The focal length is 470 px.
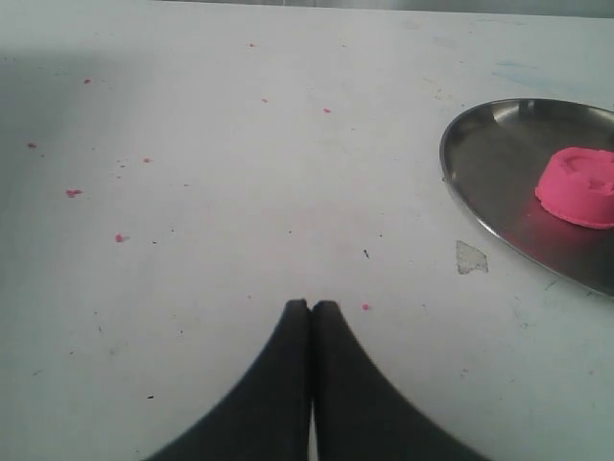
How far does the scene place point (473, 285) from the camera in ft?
0.969

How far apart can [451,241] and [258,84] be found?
27.0 centimetres

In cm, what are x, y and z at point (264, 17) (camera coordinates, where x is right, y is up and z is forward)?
(-5.6, 26.4, 65.6)

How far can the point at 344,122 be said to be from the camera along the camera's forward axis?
1.456 ft

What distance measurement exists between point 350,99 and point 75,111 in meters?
0.257

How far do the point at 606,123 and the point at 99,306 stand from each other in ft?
1.502

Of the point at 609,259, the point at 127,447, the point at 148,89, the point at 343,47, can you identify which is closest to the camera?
the point at 127,447

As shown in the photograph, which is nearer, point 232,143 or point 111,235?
point 111,235

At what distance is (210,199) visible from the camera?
1.114ft

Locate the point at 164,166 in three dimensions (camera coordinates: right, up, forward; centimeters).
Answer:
(-10.8, 3.2, 36.5)

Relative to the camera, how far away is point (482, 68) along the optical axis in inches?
22.46

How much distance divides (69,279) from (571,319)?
0.294 meters

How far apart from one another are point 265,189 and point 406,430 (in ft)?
0.967

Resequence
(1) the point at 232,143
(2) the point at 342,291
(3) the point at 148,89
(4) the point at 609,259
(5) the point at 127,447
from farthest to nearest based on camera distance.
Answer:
(3) the point at 148,89
(1) the point at 232,143
(4) the point at 609,259
(2) the point at 342,291
(5) the point at 127,447

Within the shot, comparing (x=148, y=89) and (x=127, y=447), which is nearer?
(x=127, y=447)

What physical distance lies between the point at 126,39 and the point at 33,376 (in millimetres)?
427

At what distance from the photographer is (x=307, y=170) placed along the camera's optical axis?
14.88 inches

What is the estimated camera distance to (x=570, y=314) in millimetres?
284

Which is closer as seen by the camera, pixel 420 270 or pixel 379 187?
pixel 420 270

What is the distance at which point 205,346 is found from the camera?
248 millimetres

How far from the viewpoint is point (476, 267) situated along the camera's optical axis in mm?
308

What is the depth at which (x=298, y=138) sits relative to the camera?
41.4 centimetres

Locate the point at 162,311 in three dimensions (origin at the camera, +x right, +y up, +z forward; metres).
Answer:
(-0.079, -0.057, 0.262)
